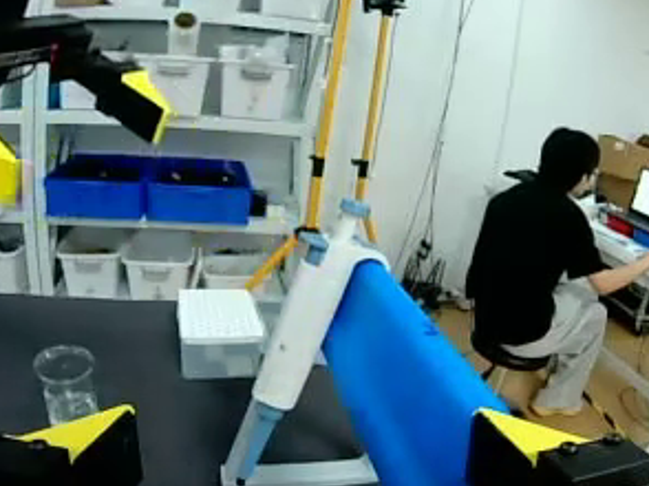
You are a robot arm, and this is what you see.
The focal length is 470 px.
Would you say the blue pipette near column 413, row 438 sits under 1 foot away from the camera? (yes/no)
yes
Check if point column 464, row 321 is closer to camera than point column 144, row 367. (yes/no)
no
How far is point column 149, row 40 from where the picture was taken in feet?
~6.3 feet
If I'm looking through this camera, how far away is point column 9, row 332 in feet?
~1.8 feet
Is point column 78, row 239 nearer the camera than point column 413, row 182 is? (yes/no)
yes
